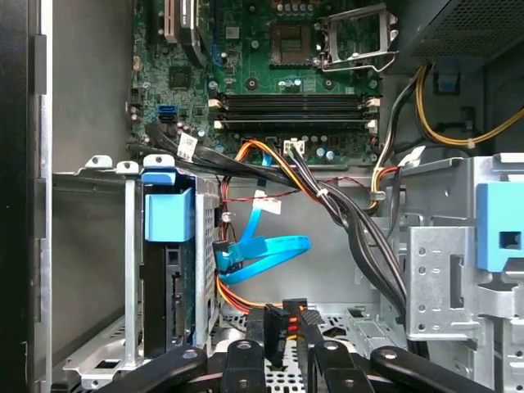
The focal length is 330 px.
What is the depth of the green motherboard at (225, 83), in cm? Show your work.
True size ≈ 24.2 cm
Opposite edges: (133, 83), (380, 83)
Apparent size = 380 - 133 = 247 px
Distance from the camera = focal length * true size / apparent size = 330 * 24.2 / 247 = 32.3 cm
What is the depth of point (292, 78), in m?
0.317
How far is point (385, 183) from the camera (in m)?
0.296
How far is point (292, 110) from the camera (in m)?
0.310
